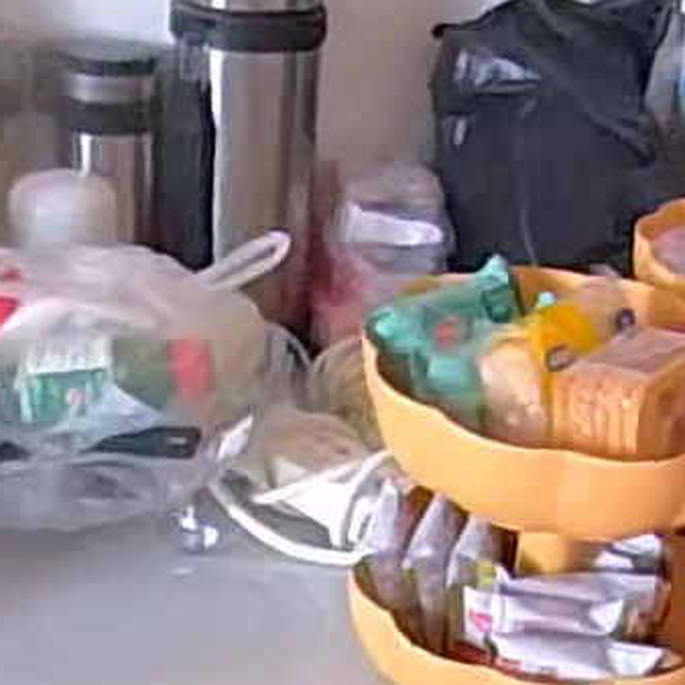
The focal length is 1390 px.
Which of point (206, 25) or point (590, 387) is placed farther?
point (206, 25)

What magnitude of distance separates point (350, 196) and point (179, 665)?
33.2 cm

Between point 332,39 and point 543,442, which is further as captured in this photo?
point 332,39

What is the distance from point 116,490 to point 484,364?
0.636ft

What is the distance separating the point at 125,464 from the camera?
0.660m

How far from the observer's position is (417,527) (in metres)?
0.663

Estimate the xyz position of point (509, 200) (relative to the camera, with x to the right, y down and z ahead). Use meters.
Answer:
(0.110, -0.094, 0.915)

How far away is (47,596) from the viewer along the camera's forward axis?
749 mm

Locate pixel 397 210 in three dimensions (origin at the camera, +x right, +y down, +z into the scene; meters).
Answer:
(0.037, -0.087, 0.920)

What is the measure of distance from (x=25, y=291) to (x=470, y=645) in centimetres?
27.3

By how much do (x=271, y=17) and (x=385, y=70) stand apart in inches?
4.31

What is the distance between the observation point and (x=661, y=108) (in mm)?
1033

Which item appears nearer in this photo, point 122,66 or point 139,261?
point 139,261

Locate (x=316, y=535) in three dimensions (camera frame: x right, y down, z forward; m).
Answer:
(-0.014, 0.105, 0.759)

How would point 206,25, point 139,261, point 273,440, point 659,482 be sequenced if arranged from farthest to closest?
point 206,25
point 273,440
point 139,261
point 659,482

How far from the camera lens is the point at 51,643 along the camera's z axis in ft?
2.454

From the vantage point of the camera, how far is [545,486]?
532mm

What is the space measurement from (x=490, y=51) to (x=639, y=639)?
1.477ft

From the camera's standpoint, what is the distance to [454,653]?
1.984 feet

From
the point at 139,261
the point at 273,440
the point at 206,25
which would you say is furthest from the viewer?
the point at 206,25

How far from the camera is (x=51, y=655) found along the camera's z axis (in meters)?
0.748

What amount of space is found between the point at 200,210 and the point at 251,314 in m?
0.181

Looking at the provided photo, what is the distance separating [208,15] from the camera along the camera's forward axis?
869 mm
